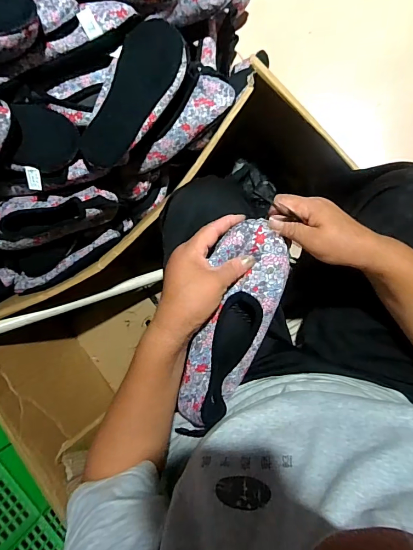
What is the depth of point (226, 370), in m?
0.398
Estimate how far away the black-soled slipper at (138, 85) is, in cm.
57.1
